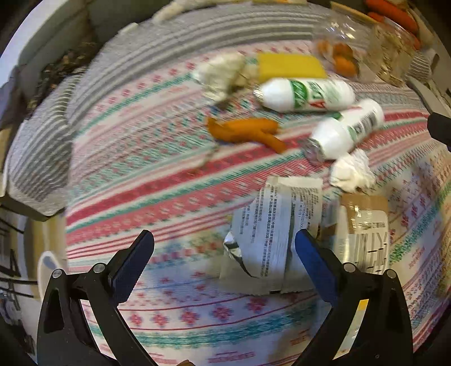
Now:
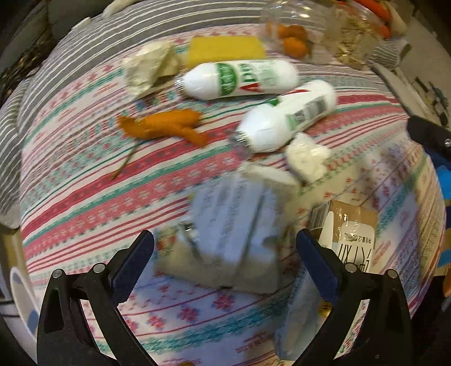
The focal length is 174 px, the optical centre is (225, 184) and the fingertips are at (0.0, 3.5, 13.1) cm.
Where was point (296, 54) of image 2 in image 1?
[345, 72]
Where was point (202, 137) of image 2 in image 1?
[282, 144]
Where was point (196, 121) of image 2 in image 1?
[274, 129]
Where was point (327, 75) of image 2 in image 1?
[372, 93]
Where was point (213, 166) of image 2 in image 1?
[289, 170]
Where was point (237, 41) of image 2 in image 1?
[301, 60]
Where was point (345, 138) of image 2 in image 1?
[390, 153]
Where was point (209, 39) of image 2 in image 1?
[273, 55]
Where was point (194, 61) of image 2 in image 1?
[265, 75]
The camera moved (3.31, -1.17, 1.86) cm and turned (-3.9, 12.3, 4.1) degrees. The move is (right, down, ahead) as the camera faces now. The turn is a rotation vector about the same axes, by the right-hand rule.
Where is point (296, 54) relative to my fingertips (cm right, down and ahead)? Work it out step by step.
In image 1: (345, 72)
Lens distortion: too large to triangulate
Estimated depth ≈ 19.0 cm
Right of the camera ≈ 10.6 cm
Down from the camera ≈ -19.4 cm
From the fingertips = (right, down, depth) - fingertips = (10.6, -19.4, 19.0) - (0.0, 3.5, 13.1) = (10.6, -22.9, 5.9) cm
Is that point where the fingertips would close? no
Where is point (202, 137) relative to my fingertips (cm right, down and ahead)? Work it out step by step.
In image 1: (282, 144)
Lens distortion: too large to triangulate
Estimated depth ≈ 13.6 cm
Right of the camera = (x - centre x) × depth / focal length = (202 - 225) × 13.6 / 174 = -1.8 cm
Down from the camera = (y - centre y) × depth / focal length = (137 - 184) × 13.6 / 174 = -3.7 cm
From the fingertips = (right, down, depth) - fingertips = (-1.8, -3.7, 13.6) - (0.0, 3.5, 13.1) = (-1.8, -7.2, 0.5) cm
Is that point where the fingertips would close? no
